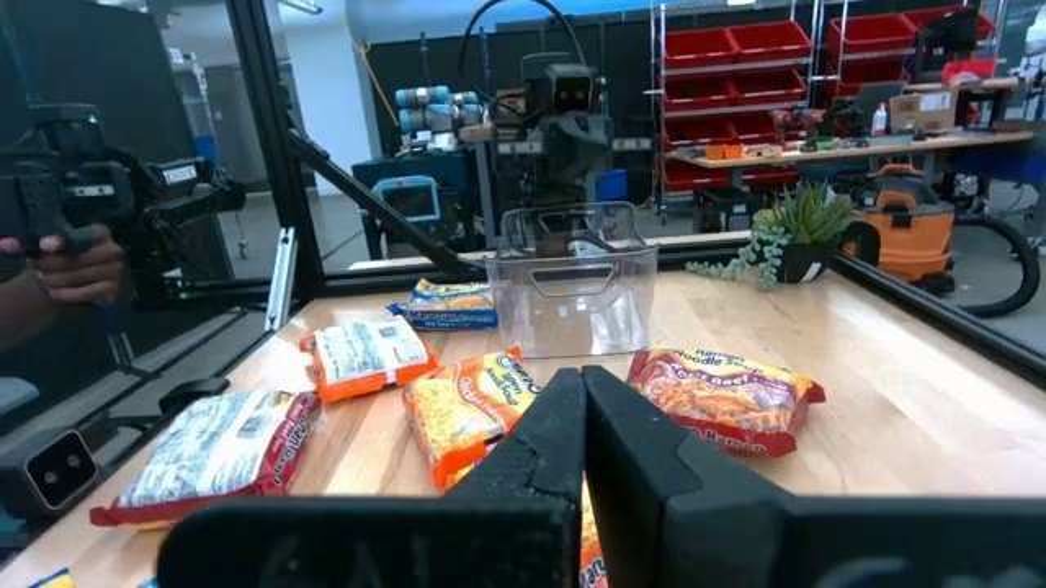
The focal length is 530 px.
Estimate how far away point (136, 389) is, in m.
2.534
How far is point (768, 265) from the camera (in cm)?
62.6
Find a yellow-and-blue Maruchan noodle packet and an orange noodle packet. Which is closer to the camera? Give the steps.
Yellow-and-blue Maruchan noodle packet: pixel (448, 307), depth ≈ 61.4 cm
Orange noodle packet: pixel (466, 400), depth ≈ 39.7 cm
Depths: 39.7 < 61.4
Answer: orange noodle packet
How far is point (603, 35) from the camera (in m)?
3.934
